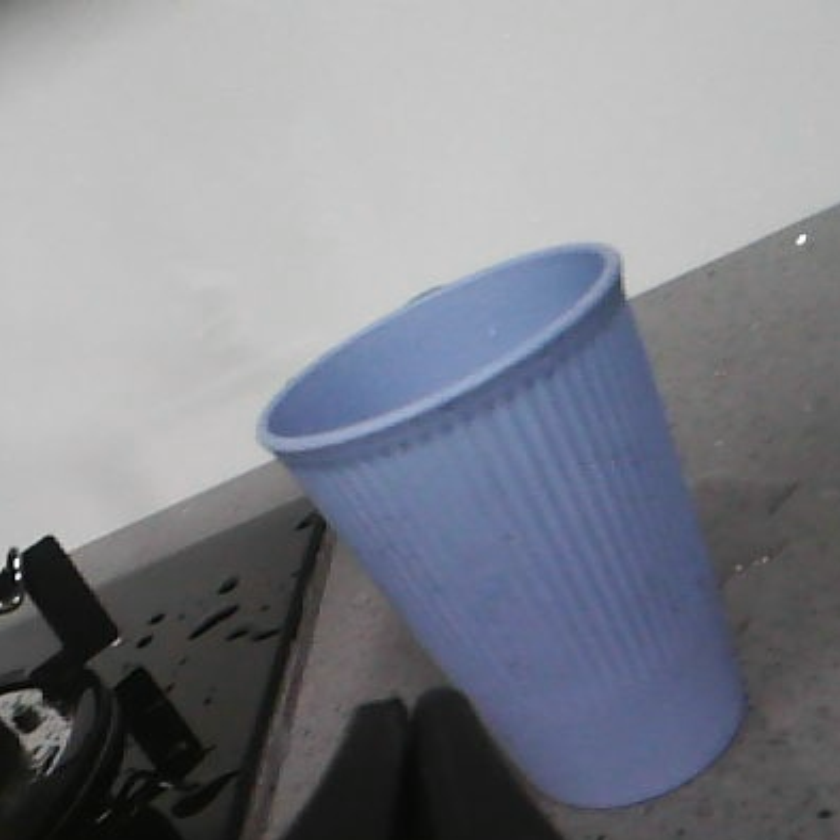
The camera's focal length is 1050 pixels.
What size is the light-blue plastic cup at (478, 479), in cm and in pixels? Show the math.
Real span ≈ 12.7 cm
Endpoints: (424, 296), (576, 805)
Apparent span = √((576 − 424)² + (805 − 296)²) = 531 px
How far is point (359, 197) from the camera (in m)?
0.535
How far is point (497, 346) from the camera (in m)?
0.263
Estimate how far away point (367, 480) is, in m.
0.197
